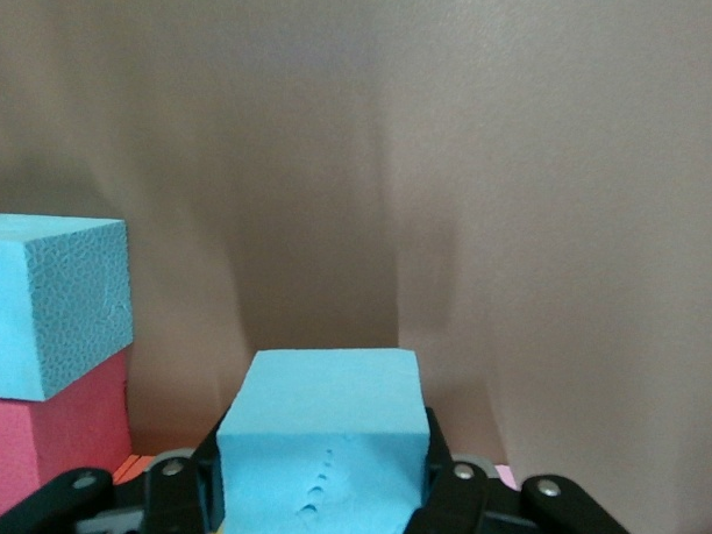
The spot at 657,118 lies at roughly 174 mm from the camera.
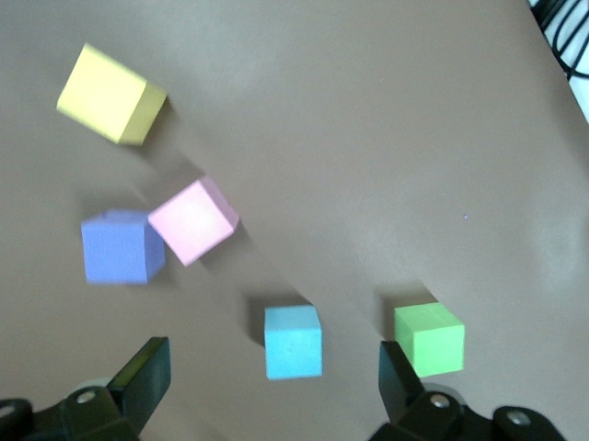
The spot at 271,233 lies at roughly 421 mm from the camera.
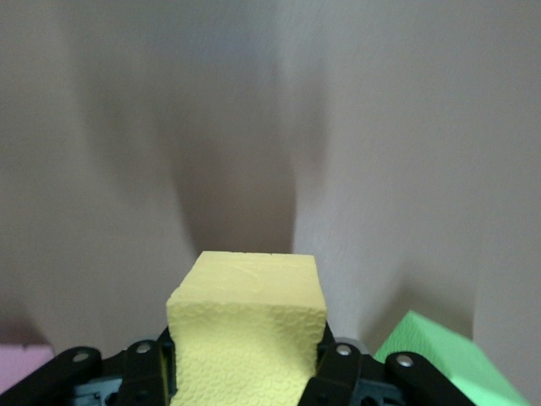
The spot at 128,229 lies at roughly 215 mm from the camera.
